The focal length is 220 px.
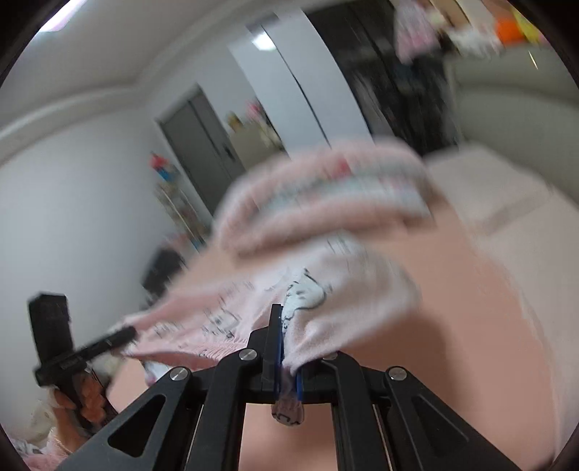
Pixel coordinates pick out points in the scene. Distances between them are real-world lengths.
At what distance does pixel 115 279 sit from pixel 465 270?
2559mm

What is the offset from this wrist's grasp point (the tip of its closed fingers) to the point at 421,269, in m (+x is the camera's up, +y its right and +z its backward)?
(-0.007, 0.376, -0.416)

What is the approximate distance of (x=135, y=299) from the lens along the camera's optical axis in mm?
1887

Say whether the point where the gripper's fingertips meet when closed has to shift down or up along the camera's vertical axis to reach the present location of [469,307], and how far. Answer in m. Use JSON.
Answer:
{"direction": "down", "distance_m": 0.087}

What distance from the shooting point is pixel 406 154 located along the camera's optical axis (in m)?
0.709

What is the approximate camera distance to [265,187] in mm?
839

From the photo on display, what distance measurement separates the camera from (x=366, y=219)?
748 millimetres

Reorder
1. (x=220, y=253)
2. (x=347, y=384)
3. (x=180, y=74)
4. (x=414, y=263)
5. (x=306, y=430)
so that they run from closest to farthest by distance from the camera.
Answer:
(x=347, y=384)
(x=306, y=430)
(x=414, y=263)
(x=220, y=253)
(x=180, y=74)

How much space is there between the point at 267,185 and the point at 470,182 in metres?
0.861

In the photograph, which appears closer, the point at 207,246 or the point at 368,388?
the point at 368,388

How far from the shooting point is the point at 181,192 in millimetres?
2408

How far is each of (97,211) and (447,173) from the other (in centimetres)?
284.3

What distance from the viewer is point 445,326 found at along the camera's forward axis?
0.380 m

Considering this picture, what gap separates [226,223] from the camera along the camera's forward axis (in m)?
0.923

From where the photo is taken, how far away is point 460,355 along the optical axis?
0.310 meters

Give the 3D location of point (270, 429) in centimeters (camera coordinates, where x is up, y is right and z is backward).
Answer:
(-37.0, -3.6, -36.1)

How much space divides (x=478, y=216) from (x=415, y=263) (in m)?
0.307

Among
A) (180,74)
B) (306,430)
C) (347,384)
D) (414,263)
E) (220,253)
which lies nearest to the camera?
(347,384)

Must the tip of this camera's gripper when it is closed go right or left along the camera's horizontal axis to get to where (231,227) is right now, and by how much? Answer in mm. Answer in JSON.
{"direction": "left", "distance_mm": 237}

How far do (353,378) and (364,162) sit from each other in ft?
2.580

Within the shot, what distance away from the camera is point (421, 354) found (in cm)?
36.5

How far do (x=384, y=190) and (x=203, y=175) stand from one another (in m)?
2.306

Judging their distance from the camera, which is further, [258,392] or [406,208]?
[406,208]

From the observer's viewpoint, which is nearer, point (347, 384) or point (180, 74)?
point (347, 384)

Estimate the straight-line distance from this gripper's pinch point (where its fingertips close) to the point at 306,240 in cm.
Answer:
79.6

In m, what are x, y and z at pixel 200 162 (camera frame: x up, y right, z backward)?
(1.080, -1.031, -2.352)

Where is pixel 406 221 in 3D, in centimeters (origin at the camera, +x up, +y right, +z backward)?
(11.8, 44.5, -74.8)
